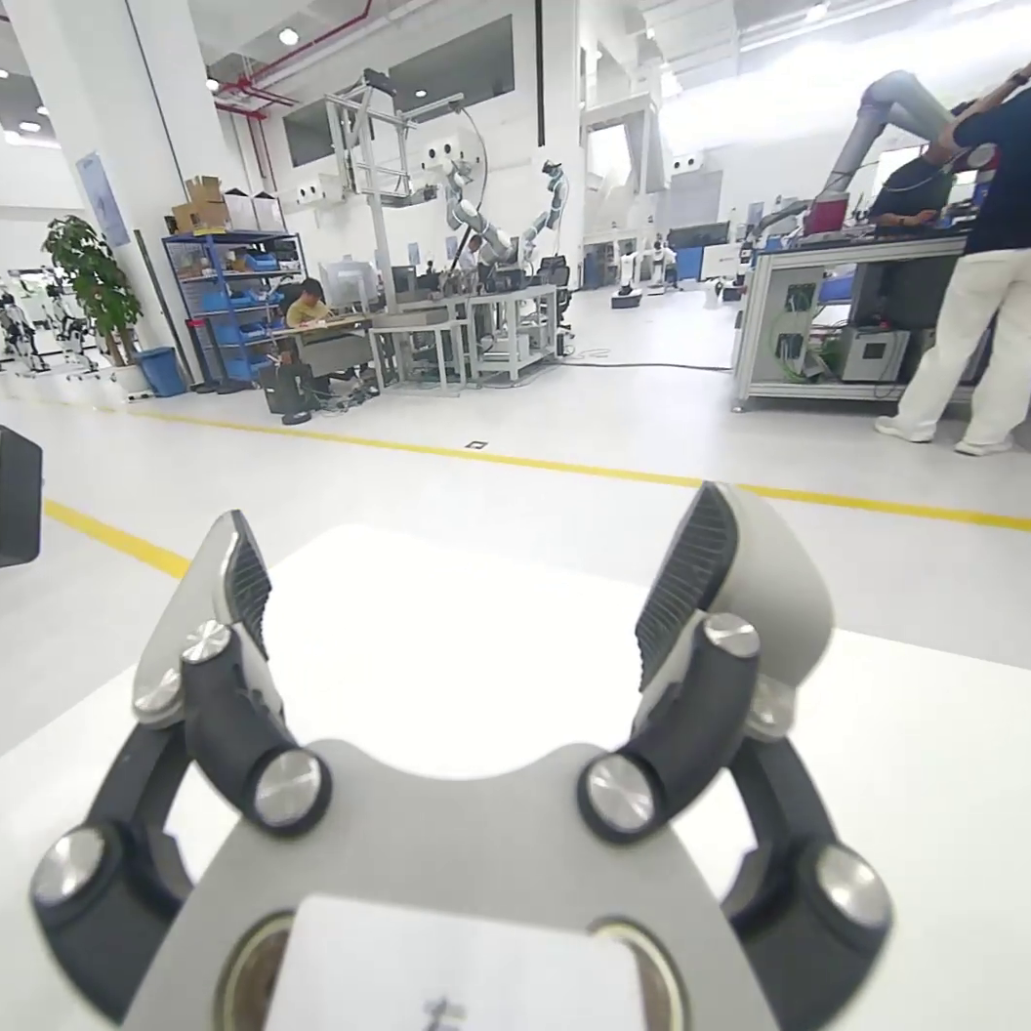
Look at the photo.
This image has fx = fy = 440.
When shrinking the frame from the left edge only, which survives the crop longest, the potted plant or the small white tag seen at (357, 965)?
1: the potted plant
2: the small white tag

2

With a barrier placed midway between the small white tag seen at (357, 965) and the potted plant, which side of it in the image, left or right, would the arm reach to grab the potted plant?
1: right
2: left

2

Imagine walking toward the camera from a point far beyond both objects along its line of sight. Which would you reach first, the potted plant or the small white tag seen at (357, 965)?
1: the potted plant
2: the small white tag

1

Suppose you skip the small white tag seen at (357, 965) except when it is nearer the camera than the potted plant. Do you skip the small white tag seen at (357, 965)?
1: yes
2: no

2

